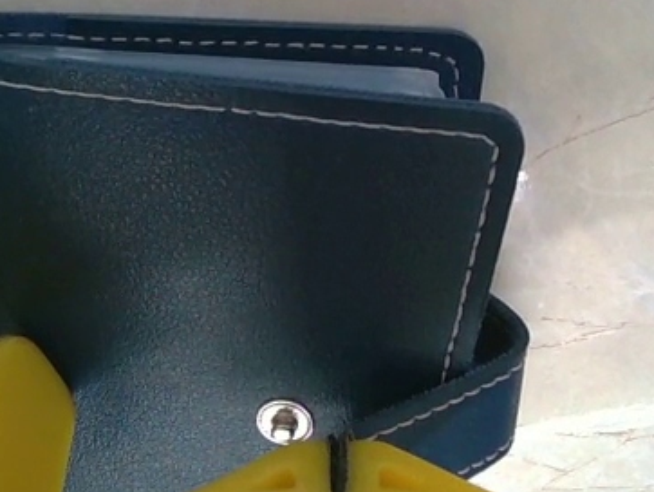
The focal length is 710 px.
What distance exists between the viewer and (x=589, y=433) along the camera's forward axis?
0.135 m

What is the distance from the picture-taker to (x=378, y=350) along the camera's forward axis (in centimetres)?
9.0

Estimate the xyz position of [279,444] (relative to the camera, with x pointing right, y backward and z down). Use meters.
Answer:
(-0.007, -0.100, 0.027)

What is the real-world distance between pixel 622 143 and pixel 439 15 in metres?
0.035

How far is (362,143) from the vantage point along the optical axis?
3.09 inches

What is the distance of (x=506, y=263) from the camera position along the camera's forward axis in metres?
0.117

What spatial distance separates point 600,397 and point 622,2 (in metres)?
0.071

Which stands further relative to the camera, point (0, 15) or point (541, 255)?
point (541, 255)

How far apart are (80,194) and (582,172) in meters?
0.073

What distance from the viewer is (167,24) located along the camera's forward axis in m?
0.096

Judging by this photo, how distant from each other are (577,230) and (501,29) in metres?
0.035

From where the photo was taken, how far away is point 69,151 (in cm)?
8.4

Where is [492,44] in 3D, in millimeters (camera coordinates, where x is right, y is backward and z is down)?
(23, -99, -28)

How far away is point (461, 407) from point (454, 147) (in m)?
0.035

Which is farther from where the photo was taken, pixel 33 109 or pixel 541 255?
pixel 541 255

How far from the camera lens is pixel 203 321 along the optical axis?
9.2cm

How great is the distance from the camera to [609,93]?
0.335 feet

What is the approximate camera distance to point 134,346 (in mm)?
97

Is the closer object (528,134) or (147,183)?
(147,183)

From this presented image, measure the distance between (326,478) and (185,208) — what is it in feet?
0.115

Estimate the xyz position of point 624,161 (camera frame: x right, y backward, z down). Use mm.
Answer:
(45, -108, -13)
